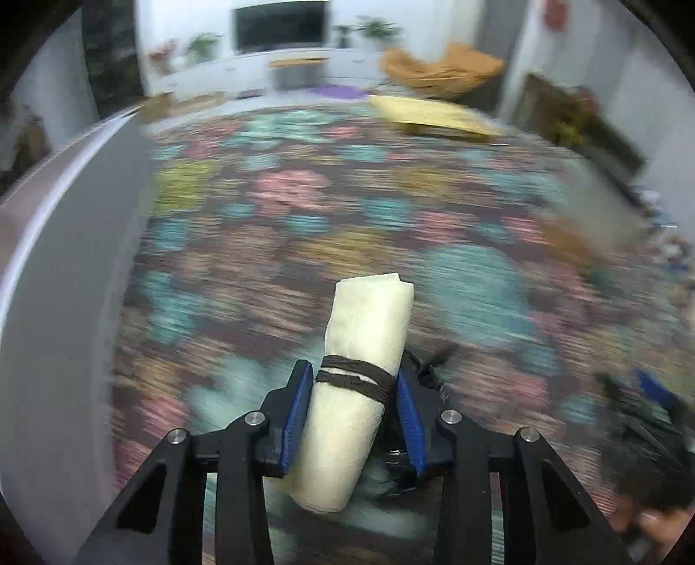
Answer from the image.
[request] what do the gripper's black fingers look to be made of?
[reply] Probably plastic, with metal screws
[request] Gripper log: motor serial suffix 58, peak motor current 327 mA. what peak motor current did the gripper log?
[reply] 327 mA
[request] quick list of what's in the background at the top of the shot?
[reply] Dark screen, green plants, white cabinet, tan chair-like item
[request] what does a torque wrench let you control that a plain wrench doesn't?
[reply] How tightly a fastener is turned
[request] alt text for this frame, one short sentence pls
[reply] A wrist-camera view of a black gripper at work over a colorful patterned surface in a room.
[request] camera to the point at (398, 373) longer than camera to the point at (136, 376)? Write 1 for yes and 0 for no.
[reply] 0
[request] Quick one: depth of the patterned tablecloth at (305, 244) in mm? Digits only.
[reply] 191
[request] Checking: how far is the point at (160, 161) from my camera right now in mm? Digits only.
[reply] 253
[request] Which is farther out, the flat yellow box at (430, 114) or the cream rolled cloth at (360, 374)?
[reply] flat yellow box
